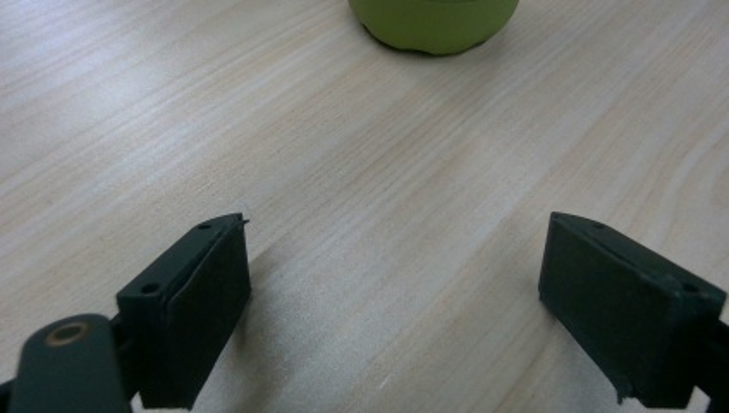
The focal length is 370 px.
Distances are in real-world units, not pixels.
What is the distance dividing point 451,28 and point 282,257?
99 millimetres

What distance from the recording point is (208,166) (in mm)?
124

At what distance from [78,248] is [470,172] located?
0.401 feet

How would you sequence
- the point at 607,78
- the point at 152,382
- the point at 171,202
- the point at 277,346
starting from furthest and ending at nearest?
1. the point at 607,78
2. the point at 171,202
3. the point at 277,346
4. the point at 152,382

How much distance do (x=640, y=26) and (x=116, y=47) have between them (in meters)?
0.221

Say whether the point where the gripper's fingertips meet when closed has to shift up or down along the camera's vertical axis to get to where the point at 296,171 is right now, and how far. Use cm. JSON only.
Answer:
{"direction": "up", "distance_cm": 1.9}

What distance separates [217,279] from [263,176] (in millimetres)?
54

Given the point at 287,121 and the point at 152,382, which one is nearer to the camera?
the point at 152,382

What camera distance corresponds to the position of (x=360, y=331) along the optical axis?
0.098 m

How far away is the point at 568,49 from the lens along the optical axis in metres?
0.152

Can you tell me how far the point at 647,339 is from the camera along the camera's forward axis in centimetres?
6.1

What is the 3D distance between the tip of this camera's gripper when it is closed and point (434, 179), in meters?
0.022

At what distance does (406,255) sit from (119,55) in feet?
0.460

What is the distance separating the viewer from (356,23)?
0.159m

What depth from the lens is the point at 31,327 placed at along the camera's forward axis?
99 millimetres

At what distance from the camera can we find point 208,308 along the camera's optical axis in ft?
0.233

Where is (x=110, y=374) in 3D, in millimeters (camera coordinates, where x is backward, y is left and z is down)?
(-48, 33, 21)

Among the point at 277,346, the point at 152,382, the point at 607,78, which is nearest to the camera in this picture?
the point at 152,382

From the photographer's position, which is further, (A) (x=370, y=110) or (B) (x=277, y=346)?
(A) (x=370, y=110)

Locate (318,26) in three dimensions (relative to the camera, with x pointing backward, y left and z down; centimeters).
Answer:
(-15.8, 1.9, -7.7)

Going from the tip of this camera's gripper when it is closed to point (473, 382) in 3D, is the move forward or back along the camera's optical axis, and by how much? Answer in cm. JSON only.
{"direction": "back", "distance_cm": 2.1}

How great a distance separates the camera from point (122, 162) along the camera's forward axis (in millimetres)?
124

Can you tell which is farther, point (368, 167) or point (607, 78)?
point (607, 78)

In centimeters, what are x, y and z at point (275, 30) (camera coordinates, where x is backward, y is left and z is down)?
(-15.7, 3.7, -7.5)

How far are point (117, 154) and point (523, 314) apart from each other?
0.451ft

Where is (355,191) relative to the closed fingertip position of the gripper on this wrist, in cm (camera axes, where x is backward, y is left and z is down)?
(-0.5, 1.3, -1.2)

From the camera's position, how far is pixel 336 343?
0.097 meters
